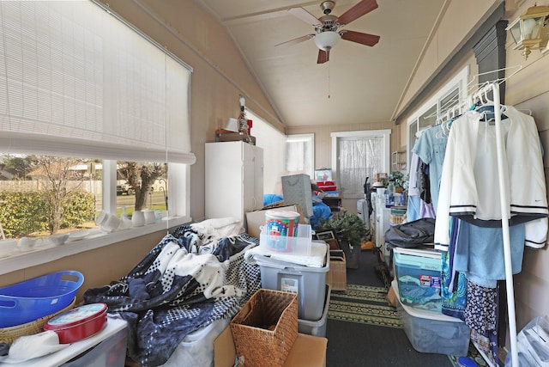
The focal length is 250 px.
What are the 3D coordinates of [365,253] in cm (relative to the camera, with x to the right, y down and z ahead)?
(146, 111, 393)

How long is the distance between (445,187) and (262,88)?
3.50m

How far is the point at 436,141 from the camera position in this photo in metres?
1.83

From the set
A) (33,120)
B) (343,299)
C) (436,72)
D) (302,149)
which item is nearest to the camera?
(33,120)

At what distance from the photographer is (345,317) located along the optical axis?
215cm

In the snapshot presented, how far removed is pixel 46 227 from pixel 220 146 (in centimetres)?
148

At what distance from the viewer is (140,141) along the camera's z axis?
1.78 metres

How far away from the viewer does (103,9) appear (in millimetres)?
1505

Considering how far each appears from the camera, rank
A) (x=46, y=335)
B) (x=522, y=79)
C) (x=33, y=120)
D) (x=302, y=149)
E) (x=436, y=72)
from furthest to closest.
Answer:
(x=302, y=149)
(x=436, y=72)
(x=522, y=79)
(x=33, y=120)
(x=46, y=335)

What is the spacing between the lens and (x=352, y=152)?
564 centimetres

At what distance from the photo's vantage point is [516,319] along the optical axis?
63.2 inches

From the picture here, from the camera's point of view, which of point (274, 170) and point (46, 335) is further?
point (274, 170)

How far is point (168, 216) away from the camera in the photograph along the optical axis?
7.08 ft

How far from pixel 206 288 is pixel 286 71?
134 inches

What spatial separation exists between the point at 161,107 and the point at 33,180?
98 centimetres

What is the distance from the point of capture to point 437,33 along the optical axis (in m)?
2.84

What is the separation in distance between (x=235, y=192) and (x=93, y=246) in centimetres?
124

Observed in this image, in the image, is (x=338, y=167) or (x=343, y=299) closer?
(x=343, y=299)

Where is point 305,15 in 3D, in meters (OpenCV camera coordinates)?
(0.26, -1.42, 2.08)

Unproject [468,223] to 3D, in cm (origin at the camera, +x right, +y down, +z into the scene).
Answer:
(114, 24, 145)

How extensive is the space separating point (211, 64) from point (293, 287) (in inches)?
93.5

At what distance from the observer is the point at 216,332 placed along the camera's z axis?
3.74 feet
